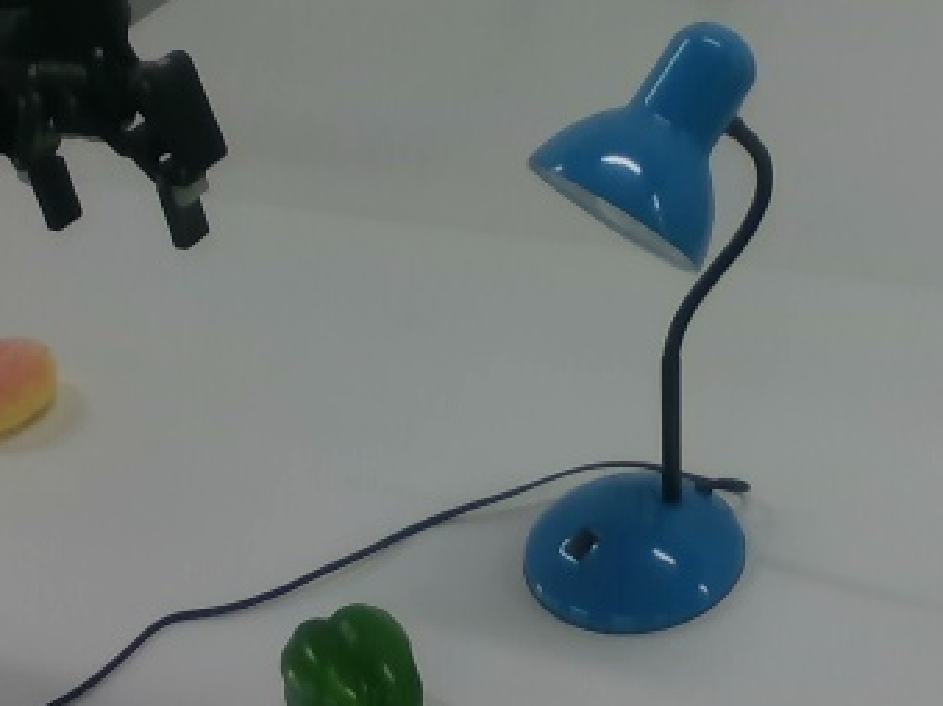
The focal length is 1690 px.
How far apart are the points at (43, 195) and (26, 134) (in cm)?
4.4
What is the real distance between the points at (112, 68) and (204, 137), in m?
0.056
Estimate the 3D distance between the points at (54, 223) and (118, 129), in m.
0.102
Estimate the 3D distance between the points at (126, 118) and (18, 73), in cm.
6.3
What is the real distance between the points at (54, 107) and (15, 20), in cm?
6.7
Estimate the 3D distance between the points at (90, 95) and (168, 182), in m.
0.057
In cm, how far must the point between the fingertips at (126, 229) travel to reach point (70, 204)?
4.4
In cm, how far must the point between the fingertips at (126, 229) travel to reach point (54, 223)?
4.4
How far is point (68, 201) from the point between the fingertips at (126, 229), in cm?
4.4
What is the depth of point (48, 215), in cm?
91.6
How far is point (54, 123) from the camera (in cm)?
87.1
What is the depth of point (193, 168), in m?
0.835
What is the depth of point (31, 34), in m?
0.809
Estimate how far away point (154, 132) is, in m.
0.854
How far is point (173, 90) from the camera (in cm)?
82.4
